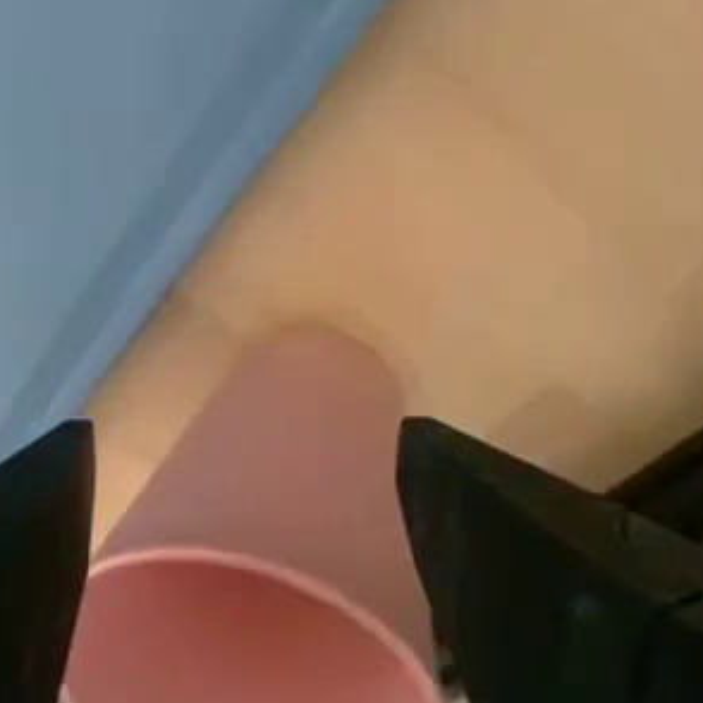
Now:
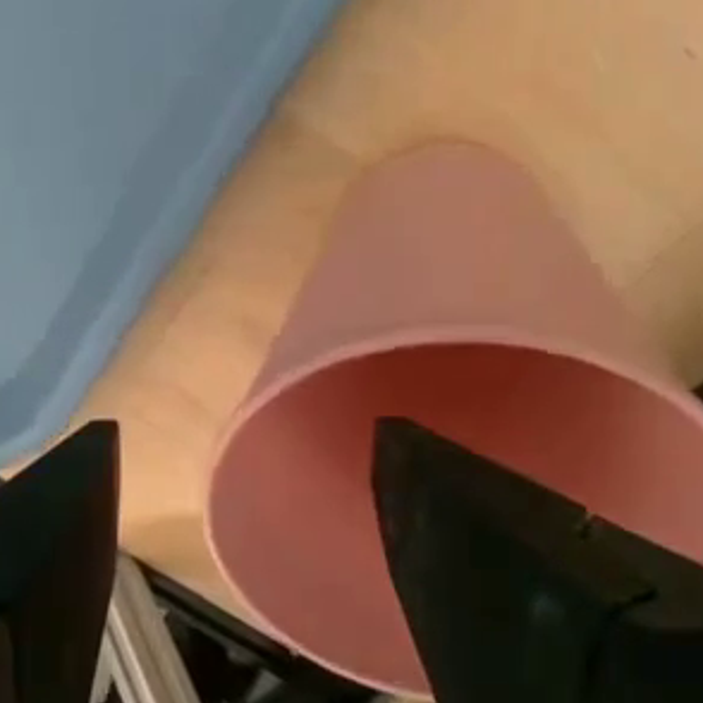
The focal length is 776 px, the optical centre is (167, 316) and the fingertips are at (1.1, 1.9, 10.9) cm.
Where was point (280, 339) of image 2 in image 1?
[126, 517]
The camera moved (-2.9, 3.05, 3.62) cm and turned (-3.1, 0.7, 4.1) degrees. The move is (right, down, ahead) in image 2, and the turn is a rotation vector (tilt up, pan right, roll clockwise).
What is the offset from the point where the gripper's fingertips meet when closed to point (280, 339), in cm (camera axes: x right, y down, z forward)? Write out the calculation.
Same point in image 1: (126, 517)
Lens distortion: small
Without the rotation = (126, 517) rotated by (3.1, -0.7, -4.1) degrees = (130, 476)
Shift in x = 130 - 280 = -150 px
Pixels from centre = 130 - 167 = -37 px
Depth = (focal length * move right - pixels from centre * move ahead) / shift = (776 * (-2.9) - (-37) * 3.62) / (-150) = (-2250.4 - (-133.94)) / (-150) = -2116.46 / (-150) = 14.1 cm
Right of the camera = (x - centre x) * depth / focal length = (280 - 167) * 14.1 / 776 = 2.1 cm
Down from the camera = (y - centre y) * depth / focal length = (339 - 316) * 14.1 / 776 = 0.4 cm
From the fingertips = (right, down, depth) - fingertips = (2.1, 0.4, 14.1) - (1.1, 1.9, 10.9) = (1.0, -1.5, 3.2) cm
Would the fingertips close on that exact spot? no
